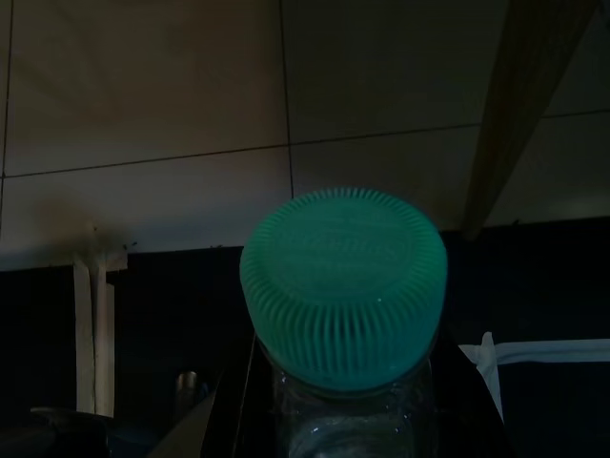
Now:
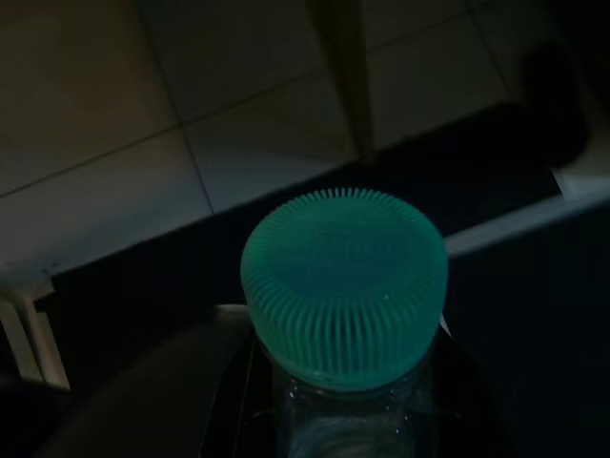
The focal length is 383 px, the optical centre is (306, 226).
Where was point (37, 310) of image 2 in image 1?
[107, 281]
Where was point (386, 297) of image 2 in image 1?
on the gripper
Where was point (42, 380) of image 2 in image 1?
[92, 346]
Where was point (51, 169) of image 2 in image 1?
[157, 152]
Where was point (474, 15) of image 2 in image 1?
out of view
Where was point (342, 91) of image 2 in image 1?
[487, 173]
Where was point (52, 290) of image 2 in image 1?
[125, 267]
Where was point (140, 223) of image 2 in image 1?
[224, 228]
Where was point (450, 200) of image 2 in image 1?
[545, 299]
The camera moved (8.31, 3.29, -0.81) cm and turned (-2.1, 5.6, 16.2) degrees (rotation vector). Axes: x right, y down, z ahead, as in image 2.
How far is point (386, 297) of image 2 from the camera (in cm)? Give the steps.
In image 1: it moves with the camera, so can't triangulate
Estimated depth ≈ 6.3 cm
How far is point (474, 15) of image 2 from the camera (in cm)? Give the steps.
In image 1: out of view, so can't triangulate
Estimated depth ≈ 63.8 cm
